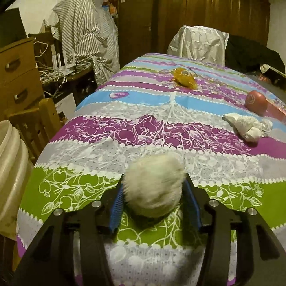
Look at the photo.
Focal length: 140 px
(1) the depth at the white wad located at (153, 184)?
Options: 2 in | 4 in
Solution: 4 in
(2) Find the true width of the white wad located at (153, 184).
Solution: 2 in
